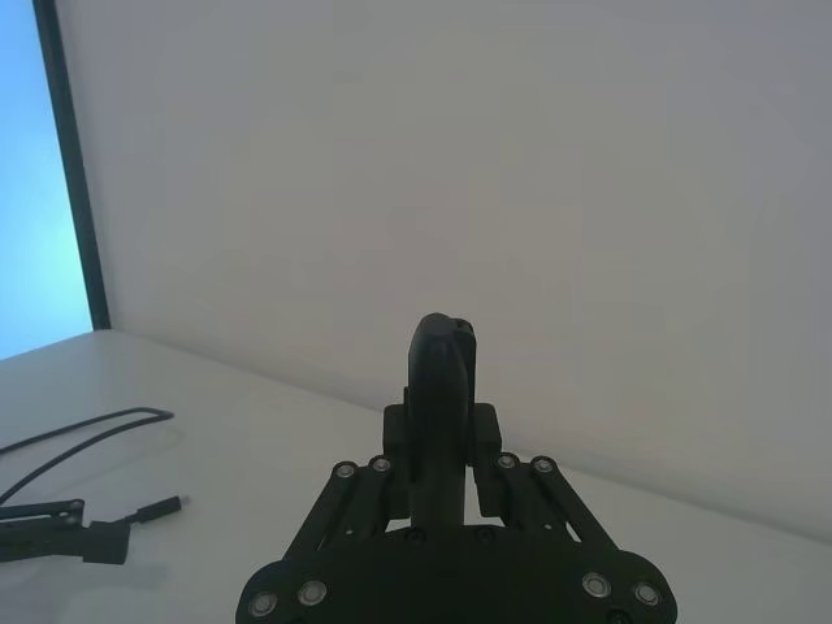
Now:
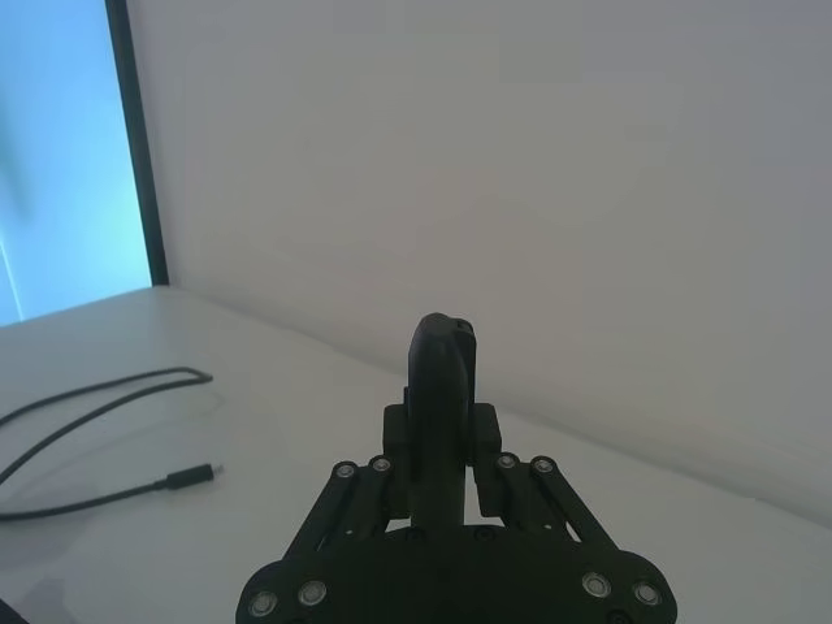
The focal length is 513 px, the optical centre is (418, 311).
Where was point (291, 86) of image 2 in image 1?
[234, 143]
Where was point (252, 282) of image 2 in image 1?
[199, 322]
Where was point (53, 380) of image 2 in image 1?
[6, 429]
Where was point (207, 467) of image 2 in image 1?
[175, 499]
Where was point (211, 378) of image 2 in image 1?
[171, 416]
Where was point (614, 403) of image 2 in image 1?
[532, 416]
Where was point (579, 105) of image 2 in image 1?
[488, 169]
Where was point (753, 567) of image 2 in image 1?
[641, 541]
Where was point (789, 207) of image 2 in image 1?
[652, 252]
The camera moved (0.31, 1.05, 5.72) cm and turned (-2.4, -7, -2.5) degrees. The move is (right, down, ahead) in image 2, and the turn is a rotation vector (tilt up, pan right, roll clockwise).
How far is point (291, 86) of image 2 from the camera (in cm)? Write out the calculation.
Match in image 1: (234, 143)
Lens distortion: small
With the camera's turn undone = (234, 143) rotated by (2.4, 7, 2.5) degrees = (308, 119)
Disparity in y = 119 − 86 = 33 px
Pixels from centre = 119 − 311 = -192 px
Depth = (focal length × move down − pixels from centre × move ahead) / disparity = (513 × 1.05 − (-192) × 5.72) / 33 = (538.65 − (-1098.24)) / 33 = 1636.89 / 33 = 49.6 cm
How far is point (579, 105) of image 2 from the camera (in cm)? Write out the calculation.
Match in image 1: (488, 169)
Lens distortion: small
With the camera's turn undone = (488, 169) rotated by (2.4, 7, 2.5) degrees = (562, 146)
Disparity in y = 146 − 105 = 41 px
Pixels from centre = 146 − 311 = -165 px
Depth = (focal length × move down − pixels from centre × move ahead) / disparity = (513 × 1.05 − (-165) × 5.72) / 41 = (538.65 − (-943.8)) / 41 = 1482.45 / 41 = 36.2 cm
